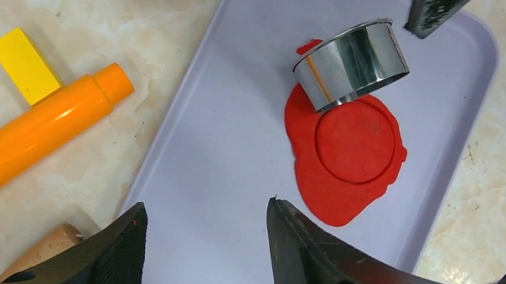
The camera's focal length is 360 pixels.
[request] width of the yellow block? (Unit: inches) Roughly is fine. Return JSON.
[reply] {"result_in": 1}
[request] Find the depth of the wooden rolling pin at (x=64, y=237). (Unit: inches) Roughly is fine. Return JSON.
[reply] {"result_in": 9}
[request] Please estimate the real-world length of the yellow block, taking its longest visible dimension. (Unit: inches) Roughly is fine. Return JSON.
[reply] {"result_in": 2}
